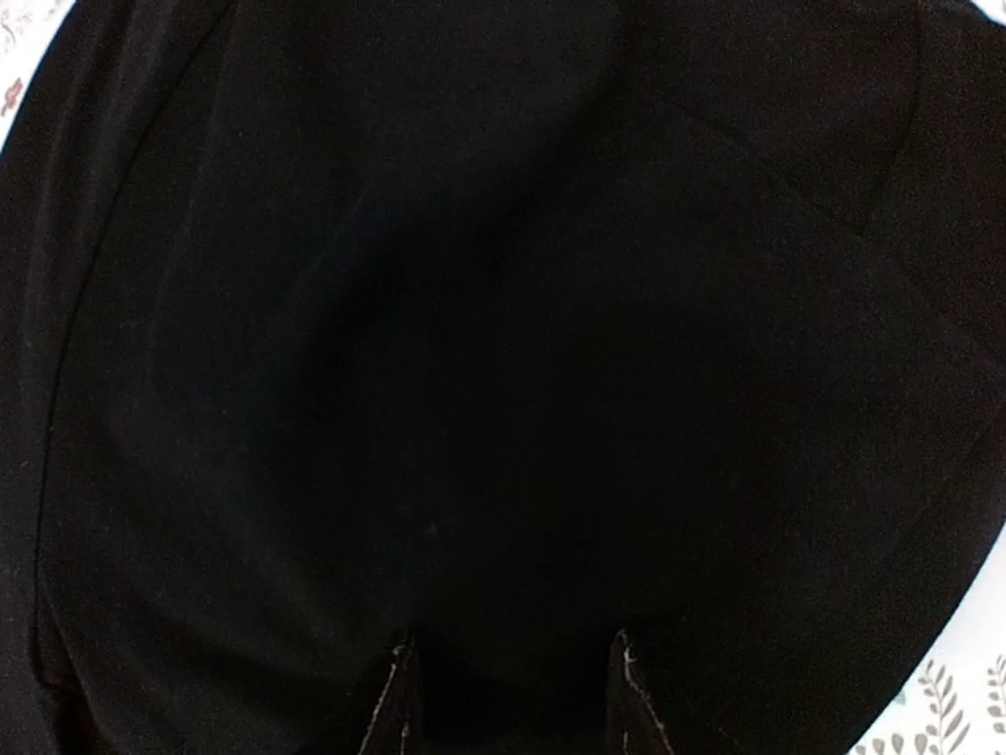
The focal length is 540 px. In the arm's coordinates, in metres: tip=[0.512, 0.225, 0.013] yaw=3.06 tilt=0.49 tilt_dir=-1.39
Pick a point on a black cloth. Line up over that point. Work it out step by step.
Black cloth: pixel (511, 331)
Spot straight below the gripper: (513, 647)
Offset right in the image ≈ 0.000 m
Offset up in the image ≈ 0.060 m
Image right, in the arm's axes = (cos(yaw), sin(yaw)) = (cos(3.06), sin(3.06)) = (-0.997, 0.082)
Image up, in the arm's axes = (-sin(yaw), cos(yaw)) = (-0.082, -0.997)
Move = offset right * image right + offset up * image up = 0.000 * (-0.997, 0.082) + 0.060 * (-0.082, -0.997) = (-0.005, -0.060) m
New position = tip + move = (0.512, 0.225) + (-0.005, -0.060) = (0.507, 0.165) m
Length of the move = sqrt((-0.005)^2 + (-0.060)^2) = 0.060 m
Lined up already (within 0.02 m)? 0.060 >= 0.02, so no
